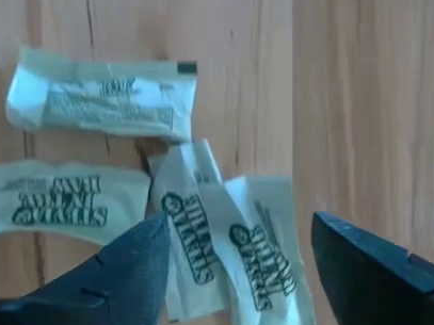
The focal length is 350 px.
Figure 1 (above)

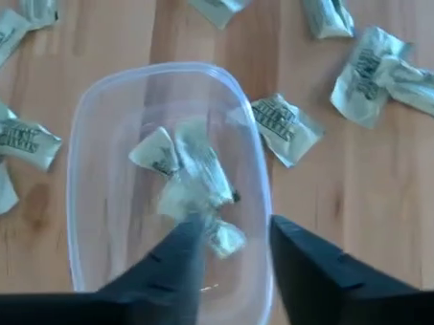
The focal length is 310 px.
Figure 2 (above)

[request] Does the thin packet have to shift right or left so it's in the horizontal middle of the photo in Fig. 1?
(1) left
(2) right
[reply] 2
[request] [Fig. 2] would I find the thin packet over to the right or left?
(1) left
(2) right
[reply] 2
